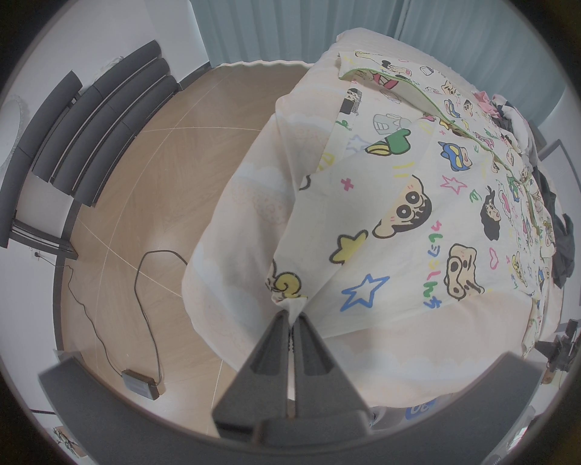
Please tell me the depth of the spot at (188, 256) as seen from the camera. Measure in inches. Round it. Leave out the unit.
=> 20
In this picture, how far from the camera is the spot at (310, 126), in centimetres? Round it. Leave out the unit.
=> 13
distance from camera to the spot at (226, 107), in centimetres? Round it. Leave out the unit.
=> 76
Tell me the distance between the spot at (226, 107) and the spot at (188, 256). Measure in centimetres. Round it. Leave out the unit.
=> 89
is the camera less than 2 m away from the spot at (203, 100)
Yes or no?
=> yes
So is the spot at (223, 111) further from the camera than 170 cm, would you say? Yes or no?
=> no
